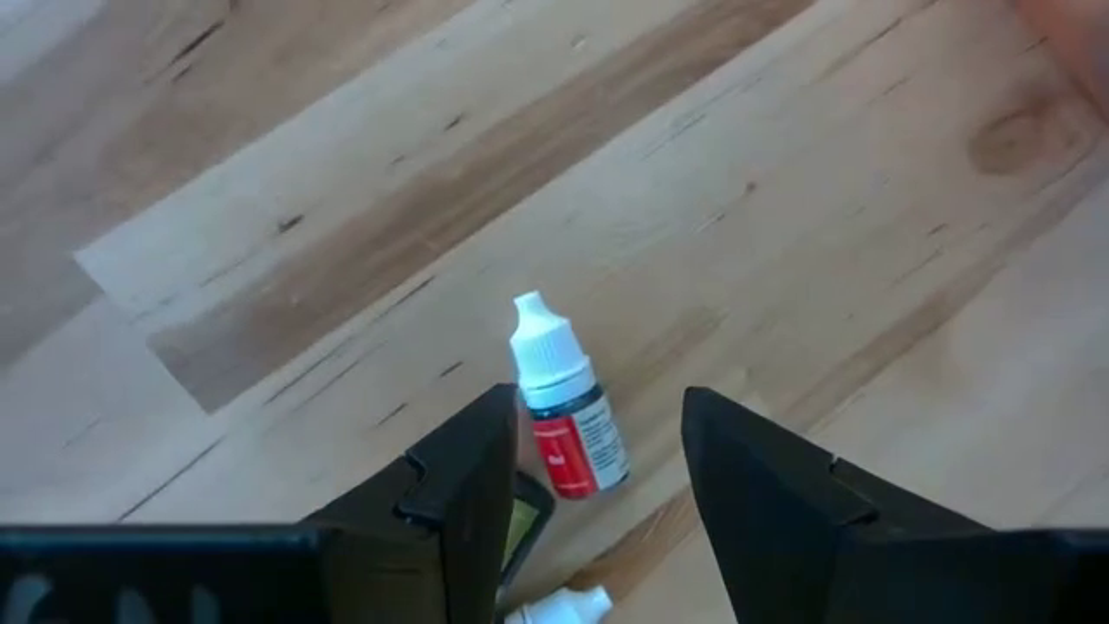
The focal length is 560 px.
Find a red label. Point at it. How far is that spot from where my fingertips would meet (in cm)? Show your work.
Where the fingertips would meet: at (610, 416), depth ≈ 11.0 cm
Red label: at (557, 432), depth ≈ 12.6 cm
Forward = object depth - fingertip depth = 12.6 - 11.0 = 1.6 cm
Right of the fingertips ≈ -1.0 cm
Down from the fingertips ≈ 0.6 cm
Straight-line distance = √(forward² + right² + down²) = √(1.6² + (-1.0)² + 0.6²) = 2.0 cm
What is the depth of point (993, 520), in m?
0.178
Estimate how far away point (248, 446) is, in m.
0.128
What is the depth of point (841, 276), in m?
0.157
